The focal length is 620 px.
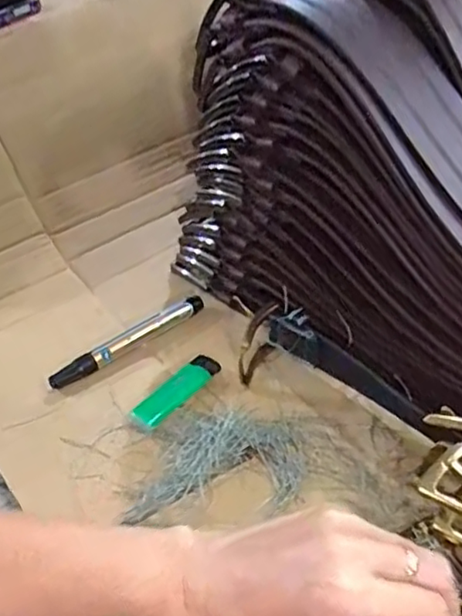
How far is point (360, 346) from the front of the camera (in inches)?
18.06

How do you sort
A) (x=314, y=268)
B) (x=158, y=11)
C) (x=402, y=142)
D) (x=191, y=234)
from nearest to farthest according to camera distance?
(x=402, y=142)
(x=314, y=268)
(x=191, y=234)
(x=158, y=11)

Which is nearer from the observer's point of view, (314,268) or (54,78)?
(314,268)

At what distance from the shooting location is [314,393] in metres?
0.462

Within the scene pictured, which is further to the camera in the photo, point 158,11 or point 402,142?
point 158,11

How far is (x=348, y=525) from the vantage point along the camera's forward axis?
0.886 feet

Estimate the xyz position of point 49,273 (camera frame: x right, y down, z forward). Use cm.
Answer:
(-17.0, -3.0, 57.0)

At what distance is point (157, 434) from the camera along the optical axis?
427mm

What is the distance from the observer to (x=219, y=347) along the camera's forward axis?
0.510 meters

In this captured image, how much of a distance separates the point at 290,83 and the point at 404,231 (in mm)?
123

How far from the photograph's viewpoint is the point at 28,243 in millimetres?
578

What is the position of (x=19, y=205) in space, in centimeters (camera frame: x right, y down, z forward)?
(-20.1, -9.4, 58.8)

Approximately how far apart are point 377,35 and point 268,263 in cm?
16.8

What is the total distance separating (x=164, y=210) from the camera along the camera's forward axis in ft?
2.096

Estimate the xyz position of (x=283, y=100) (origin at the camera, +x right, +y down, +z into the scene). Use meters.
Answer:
(0.033, -0.133, 0.435)

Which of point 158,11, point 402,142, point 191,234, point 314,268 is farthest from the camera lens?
point 158,11

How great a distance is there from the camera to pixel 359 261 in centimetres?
45.6

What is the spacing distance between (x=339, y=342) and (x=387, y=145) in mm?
135

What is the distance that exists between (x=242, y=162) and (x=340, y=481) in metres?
0.235

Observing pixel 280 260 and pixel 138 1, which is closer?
pixel 280 260

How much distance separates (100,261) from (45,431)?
20.8cm

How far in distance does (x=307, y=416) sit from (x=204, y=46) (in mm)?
278

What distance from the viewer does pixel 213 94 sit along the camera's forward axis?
1.561ft
